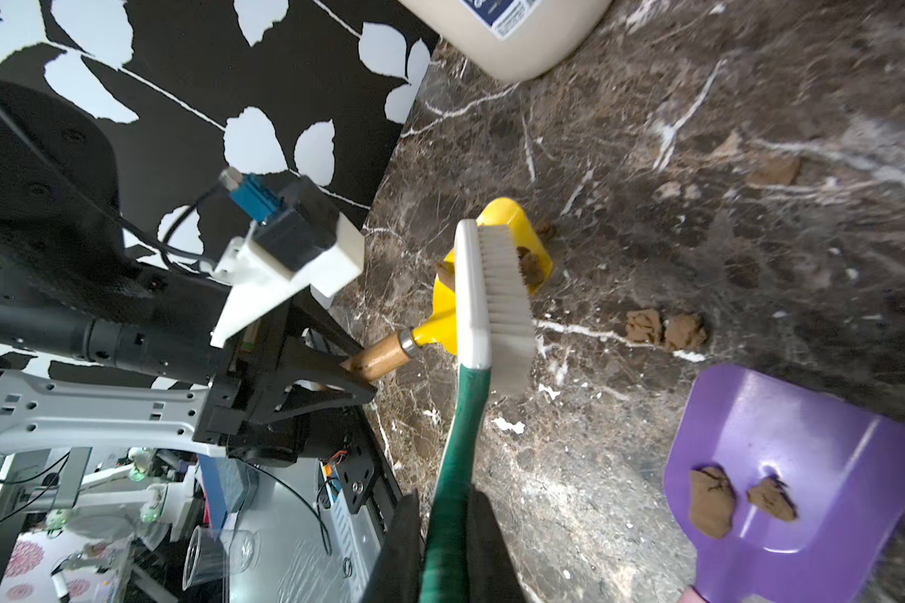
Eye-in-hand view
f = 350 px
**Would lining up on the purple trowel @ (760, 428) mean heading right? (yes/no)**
Yes.

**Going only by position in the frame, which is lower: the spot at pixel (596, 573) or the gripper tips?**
The spot at pixel (596, 573).

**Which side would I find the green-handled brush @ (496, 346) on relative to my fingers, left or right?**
right

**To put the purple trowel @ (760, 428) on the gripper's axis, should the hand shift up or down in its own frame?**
down

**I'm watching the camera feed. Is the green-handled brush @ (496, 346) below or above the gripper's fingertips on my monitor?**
Above.

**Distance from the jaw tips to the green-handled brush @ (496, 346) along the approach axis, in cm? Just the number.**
3.3

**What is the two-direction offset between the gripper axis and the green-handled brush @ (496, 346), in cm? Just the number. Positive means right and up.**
1.8, 2.7

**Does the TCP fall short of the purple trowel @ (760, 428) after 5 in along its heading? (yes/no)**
No.

